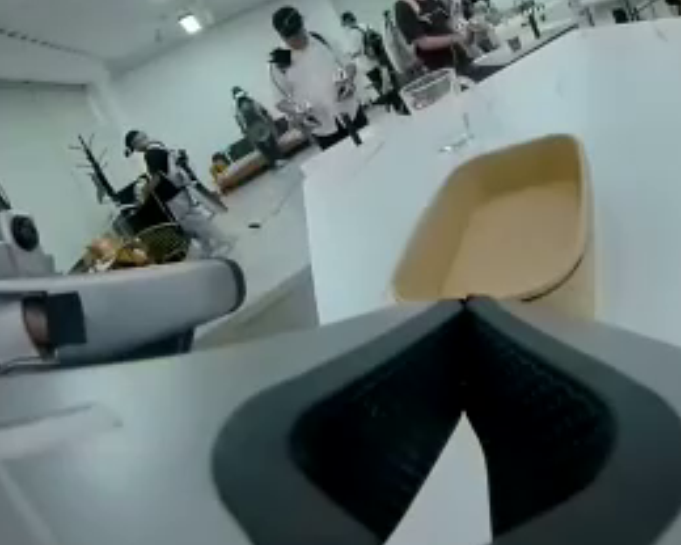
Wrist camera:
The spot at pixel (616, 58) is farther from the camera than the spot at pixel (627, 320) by twenty-five centimetres.
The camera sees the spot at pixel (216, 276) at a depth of seventeen centimetres.
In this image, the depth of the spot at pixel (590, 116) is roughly thirty-six centimetres.
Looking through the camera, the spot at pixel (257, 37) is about four hundred fifty-nine centimetres away.
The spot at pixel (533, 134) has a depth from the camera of forty centimetres.
